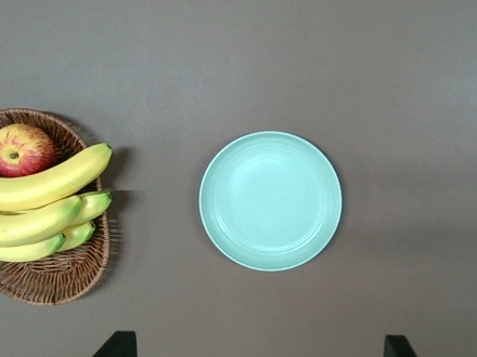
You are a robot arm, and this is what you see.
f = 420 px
Input: Between the pale mint-green plate near (270, 190) and the red-yellow apple, which one is actually smaller?
Output: red-yellow apple
Input: Which side is the pale mint-green plate near (270, 190) on compared to the brown wicker basket near (56, 279) in the image, right or left?
Output: right
Input: To reach the red-yellow apple, which way would the pale mint-green plate near (270, 190) need to slide across the image, right or left?
Output: left
